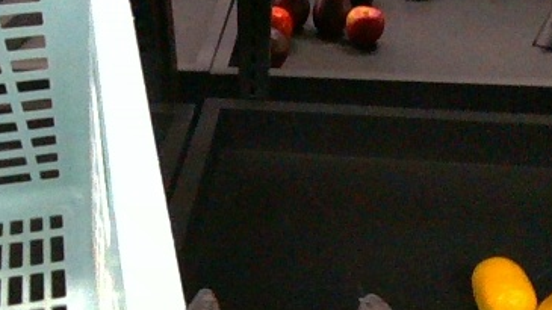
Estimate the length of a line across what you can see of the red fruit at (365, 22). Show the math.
True size ≈ 7.8 cm
Opposite edges: (365, 6), (365, 47)
Size in the image = 47 - 6 = 41 px
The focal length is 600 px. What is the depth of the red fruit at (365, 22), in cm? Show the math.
Distance = focal length × true size / size in the image = 600 × 7.8 / 41 = 114.1 cm
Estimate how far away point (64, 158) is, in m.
0.415
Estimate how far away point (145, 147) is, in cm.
22.1
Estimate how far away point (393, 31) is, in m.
1.196
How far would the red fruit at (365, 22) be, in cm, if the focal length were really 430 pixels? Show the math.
Distance = focal length × true size / size in the image = 430 × 7.8 / 41 = 81.8 cm
